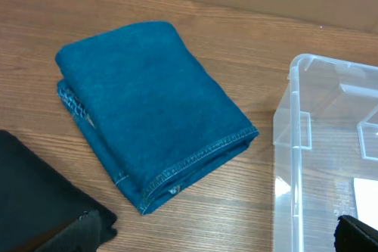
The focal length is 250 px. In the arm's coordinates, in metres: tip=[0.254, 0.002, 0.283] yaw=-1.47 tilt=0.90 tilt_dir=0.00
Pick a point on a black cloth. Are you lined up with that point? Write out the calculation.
Black cloth: at (19, 189)
Where the gripper would land if it went straight down: (188, 244)
Gap right in the image ≈ -0.227 m
Gap up in the image ≈ 0.061 m
Image right, in the arm's axes = (cos(yaw), sin(yaw)) = (cos(-1.47), sin(-1.47)) = (0.101, -0.995)
Image up, in the arm's axes = (-sin(yaw), cos(yaw)) = (0.995, 0.101)
Move = gap right · image right + gap up · image up = -0.227 · (0.101, -0.995) + 0.061 · (0.995, 0.101) = (0.038, 0.232) m
New position = tip + move = (0.254, 0.002) + (0.038, 0.232) = (0.292, 0.234) m
Distance to move = √(0.038² + 0.232²) = 0.235 m
Lined up (within 0.02 m)? 0.235 ≥ 0.02, so no
